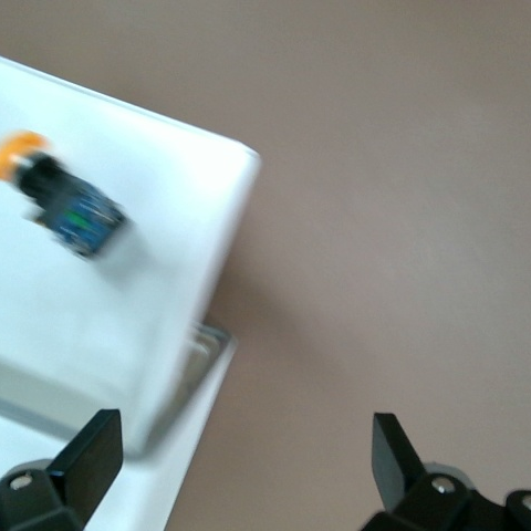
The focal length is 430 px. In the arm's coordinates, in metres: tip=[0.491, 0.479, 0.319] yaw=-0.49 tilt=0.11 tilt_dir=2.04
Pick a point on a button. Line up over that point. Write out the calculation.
Button: pixel (55, 202)
Going straight down, the gripper lands at: (293, 304)
Error right in the picture ≈ -0.126 m
Error up in the picture ≈ 0.094 m
Picture right, in the arm's axes = (cos(yaw), sin(yaw)) = (cos(-0.49), sin(-0.49)) = (0.882, -0.471)
Picture up, in the arm's axes = (-sin(yaw), cos(yaw)) = (0.471, 0.882)
Move = error right × picture right + error up × picture up = -0.126 × (0.882, -0.471) + 0.094 × (0.471, 0.882) = (-0.067, 0.142) m
New position = tip + move = (0.491, 0.479) + (-0.067, 0.142) = (0.424, 0.621) m
Distance to move = √((-0.067)² + 0.142²) = 0.157 m
Lined up to begin with (within 0.02 m)? 0.157 ≥ 0.02, so no
